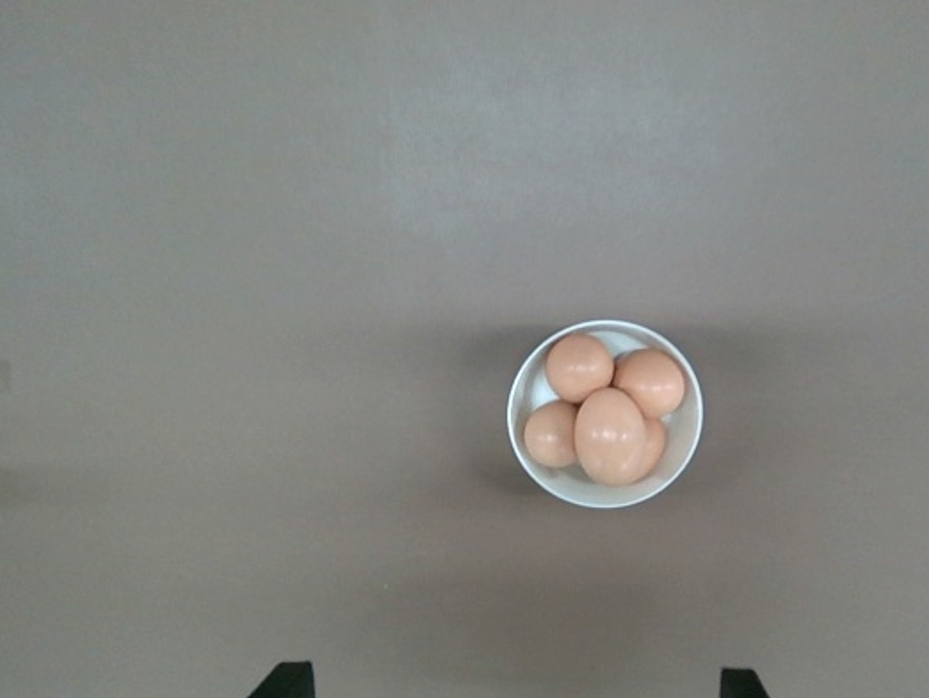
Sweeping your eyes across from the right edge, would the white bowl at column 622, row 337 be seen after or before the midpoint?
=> before
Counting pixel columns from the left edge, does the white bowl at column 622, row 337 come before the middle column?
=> no
